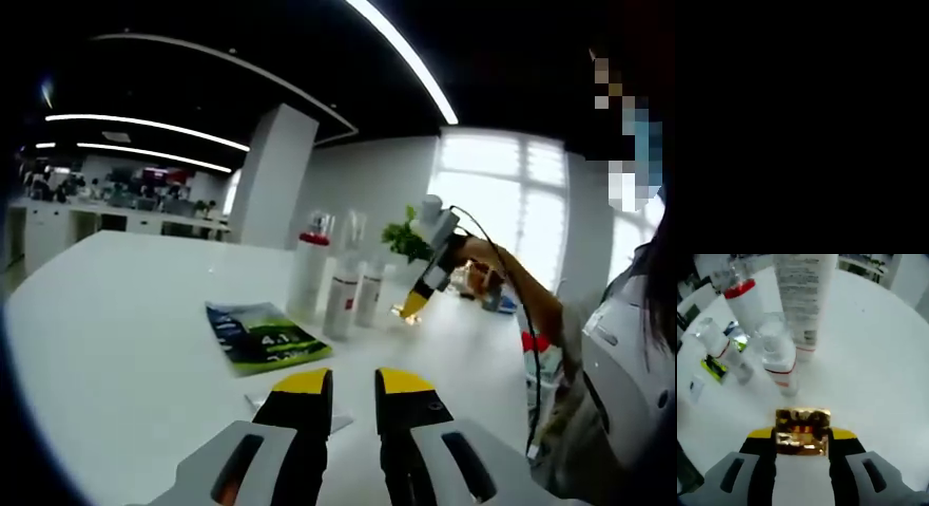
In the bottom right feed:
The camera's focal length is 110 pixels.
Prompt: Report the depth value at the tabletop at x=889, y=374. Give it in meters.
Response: 0.184

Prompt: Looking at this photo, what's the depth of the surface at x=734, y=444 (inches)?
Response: 5.6

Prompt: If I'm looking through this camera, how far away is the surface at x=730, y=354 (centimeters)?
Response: 11.8

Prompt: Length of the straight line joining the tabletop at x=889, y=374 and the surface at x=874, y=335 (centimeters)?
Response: 10.7

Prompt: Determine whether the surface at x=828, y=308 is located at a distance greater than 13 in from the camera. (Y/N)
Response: N

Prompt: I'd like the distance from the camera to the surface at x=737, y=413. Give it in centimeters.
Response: 16.2

